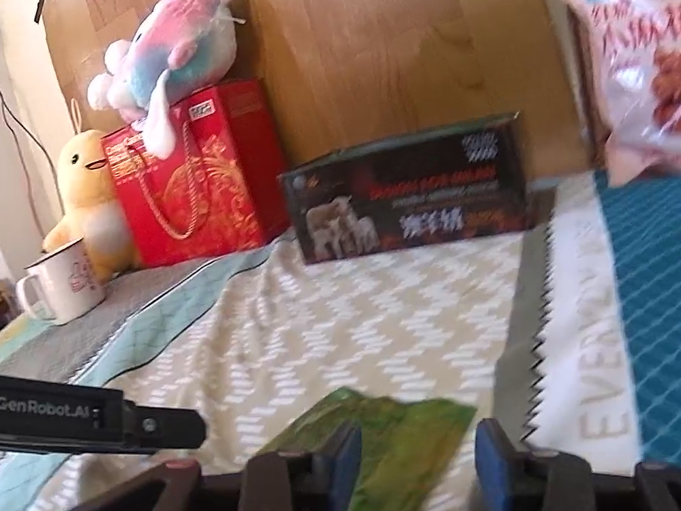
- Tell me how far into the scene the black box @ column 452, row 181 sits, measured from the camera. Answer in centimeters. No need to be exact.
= 38
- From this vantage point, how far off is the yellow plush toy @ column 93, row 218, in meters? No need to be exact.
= 0.60
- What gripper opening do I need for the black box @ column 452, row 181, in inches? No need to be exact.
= 4
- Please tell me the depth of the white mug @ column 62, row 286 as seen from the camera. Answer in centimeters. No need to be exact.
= 52
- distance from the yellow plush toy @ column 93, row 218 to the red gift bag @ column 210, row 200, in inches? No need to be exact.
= 8
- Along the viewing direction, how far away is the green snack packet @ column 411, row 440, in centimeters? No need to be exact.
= 20
